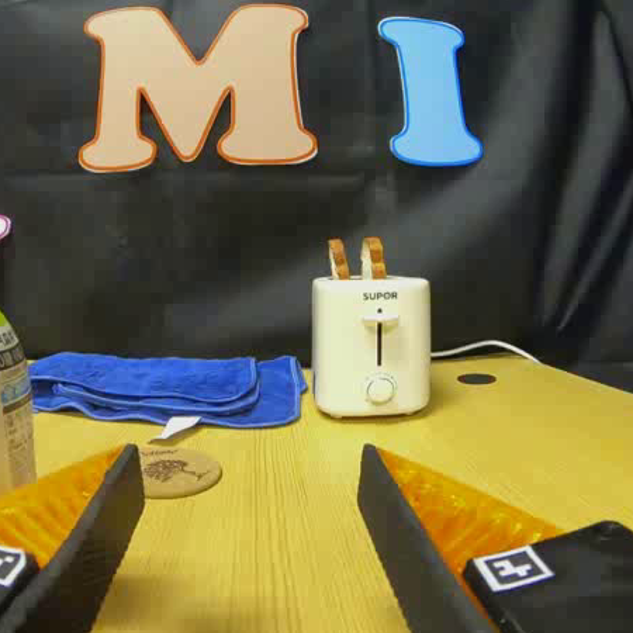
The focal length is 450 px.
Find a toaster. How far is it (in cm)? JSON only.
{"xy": [370, 343], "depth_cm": 45.0}
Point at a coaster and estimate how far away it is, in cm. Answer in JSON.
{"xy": [182, 471], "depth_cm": 34.3}
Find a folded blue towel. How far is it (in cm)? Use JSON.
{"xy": [165, 386], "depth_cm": 52.9}
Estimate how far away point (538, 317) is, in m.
0.715
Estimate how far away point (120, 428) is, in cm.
44.0
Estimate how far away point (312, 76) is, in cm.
68.0
